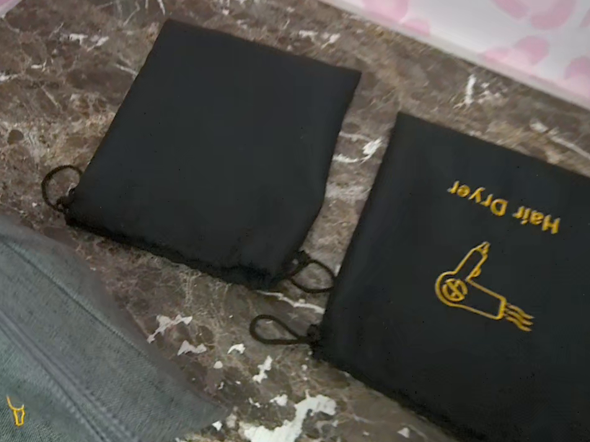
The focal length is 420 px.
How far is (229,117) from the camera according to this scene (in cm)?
39.8

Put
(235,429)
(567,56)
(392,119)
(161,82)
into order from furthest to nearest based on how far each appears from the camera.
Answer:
(567,56)
(392,119)
(161,82)
(235,429)

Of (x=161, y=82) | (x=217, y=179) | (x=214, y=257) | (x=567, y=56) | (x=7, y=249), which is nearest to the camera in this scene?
(x=7, y=249)

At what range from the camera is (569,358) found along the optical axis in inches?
12.94

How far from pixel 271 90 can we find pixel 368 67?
4.57 inches

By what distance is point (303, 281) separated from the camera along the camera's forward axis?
1.114 ft

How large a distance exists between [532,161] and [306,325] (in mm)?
251

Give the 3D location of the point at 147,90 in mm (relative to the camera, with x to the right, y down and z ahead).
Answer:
(-143, -115, 401)

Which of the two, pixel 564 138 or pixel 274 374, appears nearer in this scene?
pixel 274 374

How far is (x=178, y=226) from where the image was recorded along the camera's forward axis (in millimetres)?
332

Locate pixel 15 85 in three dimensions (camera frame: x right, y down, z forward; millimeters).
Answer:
(-286, -129, 406)

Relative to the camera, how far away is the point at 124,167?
35.3cm

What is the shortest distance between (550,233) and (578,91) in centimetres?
20.8

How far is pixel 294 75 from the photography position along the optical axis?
0.437 metres

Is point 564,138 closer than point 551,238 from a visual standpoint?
No

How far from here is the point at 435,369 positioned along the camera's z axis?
0.311 meters

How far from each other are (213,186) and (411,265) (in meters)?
0.174

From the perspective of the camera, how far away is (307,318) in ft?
1.062

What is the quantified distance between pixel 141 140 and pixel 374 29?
28.9cm

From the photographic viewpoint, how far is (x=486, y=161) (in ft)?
1.352

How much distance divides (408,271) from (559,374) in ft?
0.400

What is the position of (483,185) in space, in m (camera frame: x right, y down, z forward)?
(0.159, -0.025, 0.400)

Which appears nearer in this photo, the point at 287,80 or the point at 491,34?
the point at 287,80
